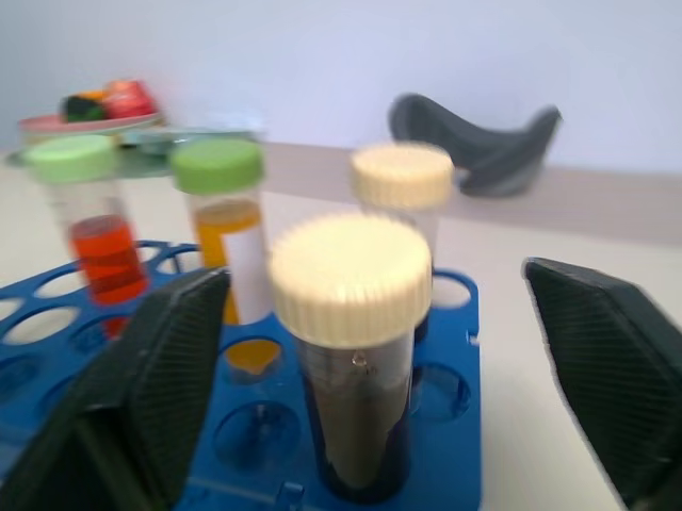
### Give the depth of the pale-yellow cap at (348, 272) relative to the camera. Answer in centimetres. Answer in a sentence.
It's roughly 8.7 centimetres from the lens.

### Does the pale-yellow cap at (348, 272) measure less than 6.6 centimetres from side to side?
Yes.

